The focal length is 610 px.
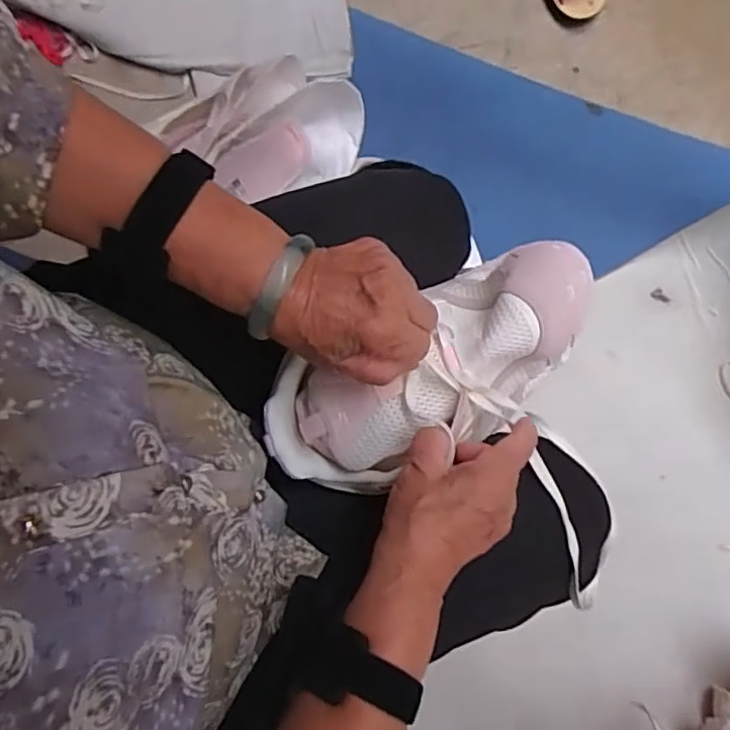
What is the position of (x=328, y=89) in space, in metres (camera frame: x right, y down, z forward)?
(-0.039, -0.290, 0.646)

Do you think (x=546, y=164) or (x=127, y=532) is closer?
(x=127, y=532)

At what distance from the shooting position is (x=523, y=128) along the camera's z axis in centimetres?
86.1

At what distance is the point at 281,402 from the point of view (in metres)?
0.44

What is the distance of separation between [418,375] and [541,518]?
25.1cm

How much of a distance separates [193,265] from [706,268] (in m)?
0.76

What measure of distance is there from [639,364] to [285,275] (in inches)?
25.81

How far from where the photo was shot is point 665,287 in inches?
33.05

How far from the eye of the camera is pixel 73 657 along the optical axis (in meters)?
0.23

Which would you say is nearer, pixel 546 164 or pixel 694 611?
pixel 694 611

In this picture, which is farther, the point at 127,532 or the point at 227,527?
the point at 227,527

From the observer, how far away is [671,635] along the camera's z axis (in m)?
0.75

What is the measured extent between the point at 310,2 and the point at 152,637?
876 mm

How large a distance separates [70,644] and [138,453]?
0.08 metres

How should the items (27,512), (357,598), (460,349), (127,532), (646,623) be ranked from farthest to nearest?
(646,623) > (460,349) > (357,598) > (127,532) > (27,512)

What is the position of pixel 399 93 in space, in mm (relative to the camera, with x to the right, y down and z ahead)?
(51, -393, 889)

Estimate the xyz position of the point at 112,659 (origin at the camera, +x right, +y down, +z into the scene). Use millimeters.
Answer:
(-98, 114, 237)

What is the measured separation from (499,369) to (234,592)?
22.1cm

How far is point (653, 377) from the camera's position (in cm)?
83.6

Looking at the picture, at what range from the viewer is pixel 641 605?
76.3cm

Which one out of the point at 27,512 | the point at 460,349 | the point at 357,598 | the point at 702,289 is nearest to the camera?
the point at 27,512

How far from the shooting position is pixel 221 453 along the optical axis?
372 millimetres

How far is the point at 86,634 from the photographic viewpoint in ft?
0.77
